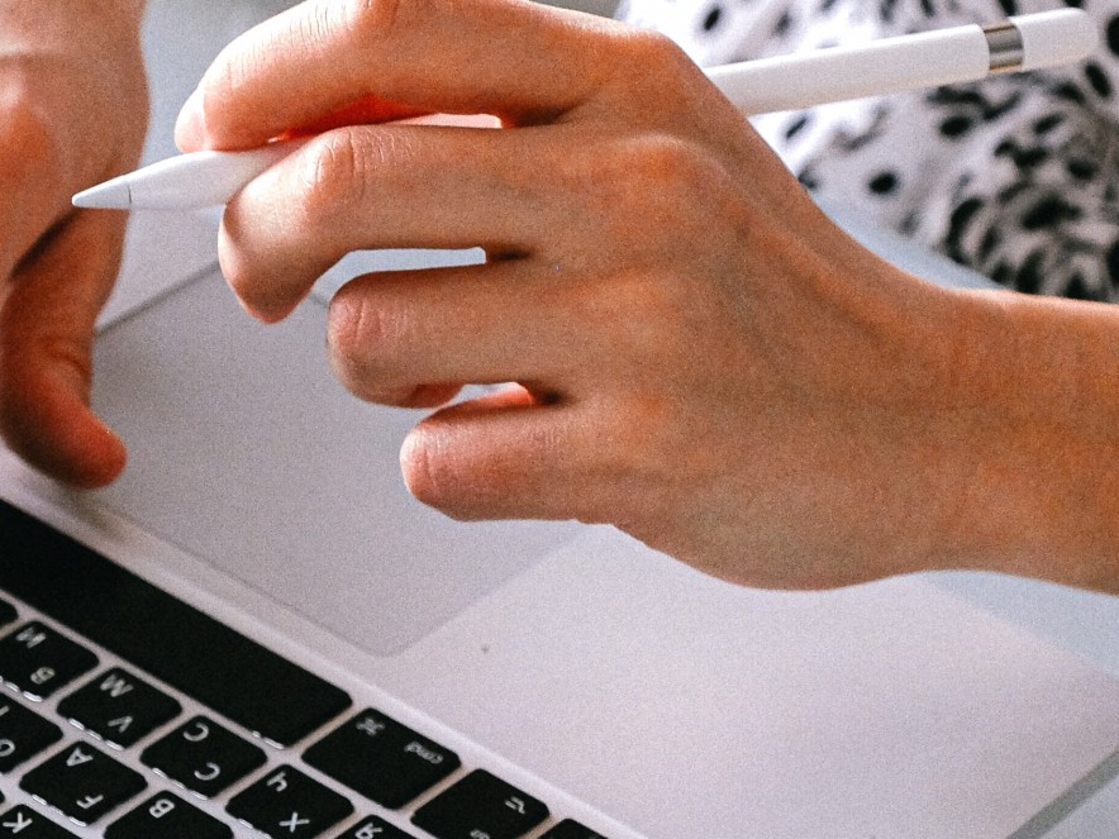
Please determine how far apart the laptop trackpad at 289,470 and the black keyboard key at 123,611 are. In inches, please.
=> 2.3 inches
